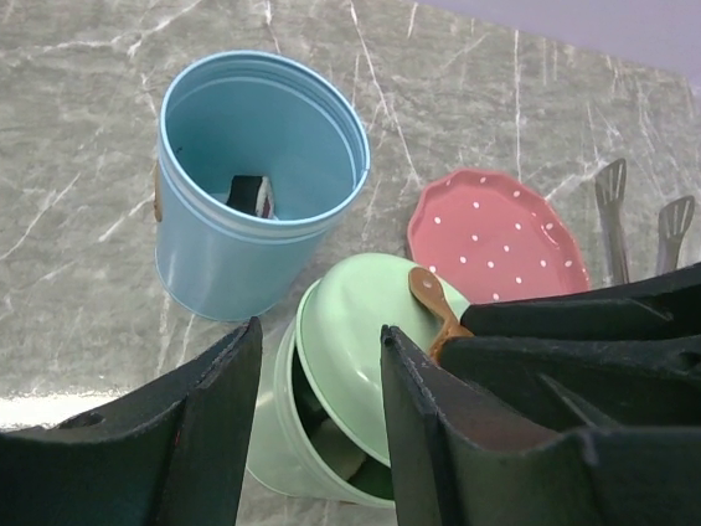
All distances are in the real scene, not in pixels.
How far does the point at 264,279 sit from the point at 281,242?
0.057 meters

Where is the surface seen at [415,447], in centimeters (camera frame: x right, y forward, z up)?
(1.1, 8.5, -3.2)

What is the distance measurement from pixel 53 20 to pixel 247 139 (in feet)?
0.749

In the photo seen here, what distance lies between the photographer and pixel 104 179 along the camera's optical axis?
1.190 ft

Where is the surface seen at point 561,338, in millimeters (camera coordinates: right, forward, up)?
(81, 186, -29)

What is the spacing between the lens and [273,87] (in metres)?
0.283

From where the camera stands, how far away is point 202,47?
445mm

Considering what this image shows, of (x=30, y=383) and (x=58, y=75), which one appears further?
(x=58, y=75)

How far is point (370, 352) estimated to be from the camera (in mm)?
185

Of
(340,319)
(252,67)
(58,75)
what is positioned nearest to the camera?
(340,319)

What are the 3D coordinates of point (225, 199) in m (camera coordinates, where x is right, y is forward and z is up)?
(-0.095, 0.368, 0.048)

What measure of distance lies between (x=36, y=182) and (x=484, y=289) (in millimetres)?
370

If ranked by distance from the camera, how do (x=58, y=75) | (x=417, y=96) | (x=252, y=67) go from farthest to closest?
1. (x=417, y=96)
2. (x=58, y=75)
3. (x=252, y=67)

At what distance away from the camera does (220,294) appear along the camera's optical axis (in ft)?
1.014

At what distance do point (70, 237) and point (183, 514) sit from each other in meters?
0.316

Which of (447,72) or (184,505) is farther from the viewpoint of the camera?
(447,72)

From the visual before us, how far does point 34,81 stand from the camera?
37.3 cm

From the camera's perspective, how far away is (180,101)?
0.255m

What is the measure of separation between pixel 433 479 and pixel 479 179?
1.454ft

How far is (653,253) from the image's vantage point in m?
0.568

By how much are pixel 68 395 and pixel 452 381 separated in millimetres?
290

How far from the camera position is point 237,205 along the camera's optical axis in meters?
0.339

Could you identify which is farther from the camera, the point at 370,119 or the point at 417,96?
the point at 417,96
